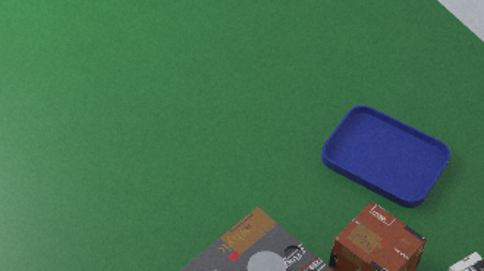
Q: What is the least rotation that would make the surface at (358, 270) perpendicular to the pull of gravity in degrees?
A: 90
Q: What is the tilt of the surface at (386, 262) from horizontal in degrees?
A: 0
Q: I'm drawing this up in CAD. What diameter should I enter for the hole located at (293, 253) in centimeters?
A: 2
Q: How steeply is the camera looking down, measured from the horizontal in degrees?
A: 52
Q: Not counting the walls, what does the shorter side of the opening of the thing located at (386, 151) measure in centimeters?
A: 11
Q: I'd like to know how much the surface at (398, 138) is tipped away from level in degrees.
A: 1
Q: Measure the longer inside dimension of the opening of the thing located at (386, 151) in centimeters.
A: 14
